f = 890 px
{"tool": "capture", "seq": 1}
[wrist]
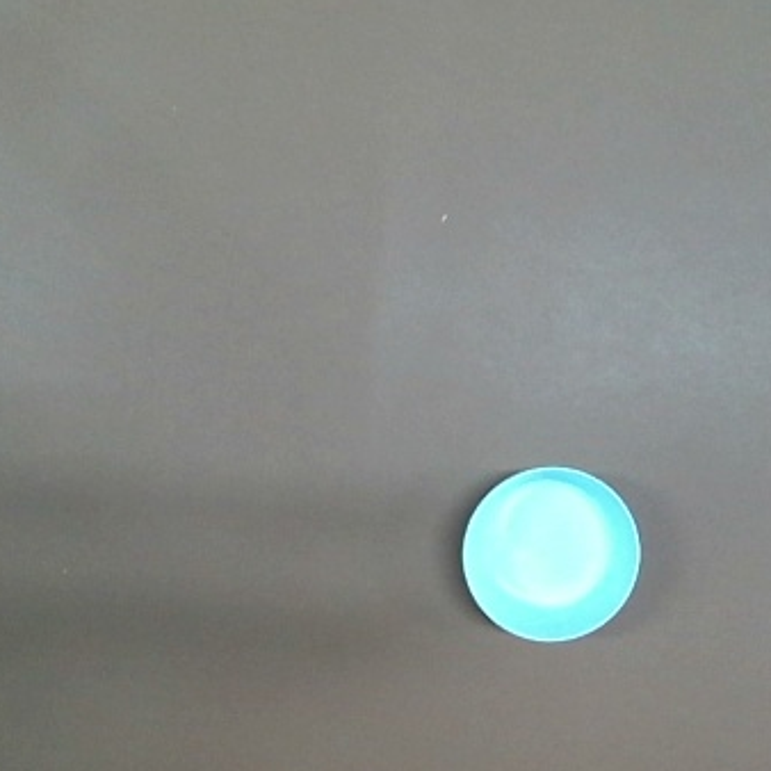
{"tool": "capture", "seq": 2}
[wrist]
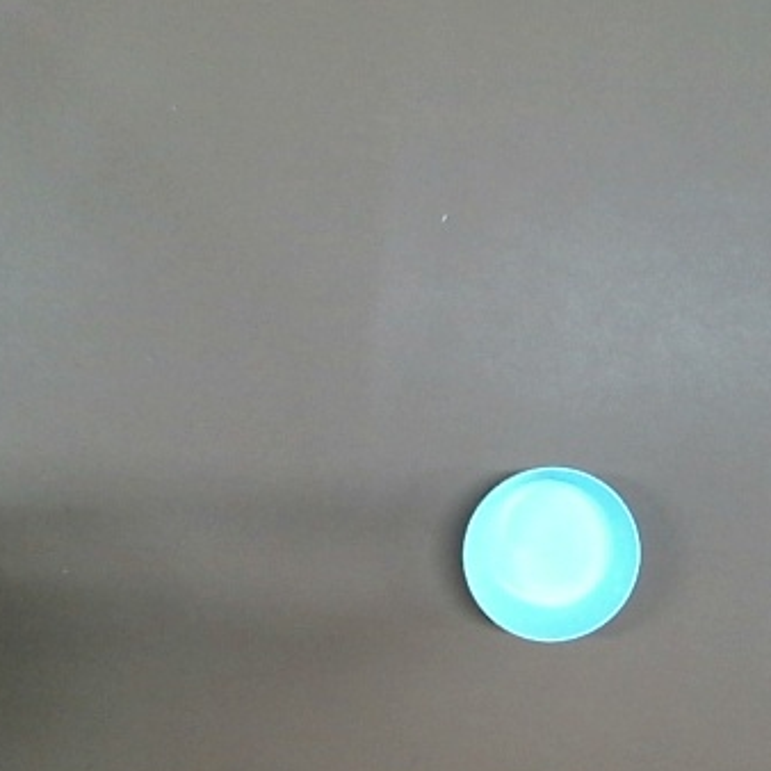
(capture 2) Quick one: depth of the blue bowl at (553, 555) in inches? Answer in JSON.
{"value_in": 24.6}

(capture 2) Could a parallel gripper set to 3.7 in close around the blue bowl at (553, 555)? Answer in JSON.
{"value": false}

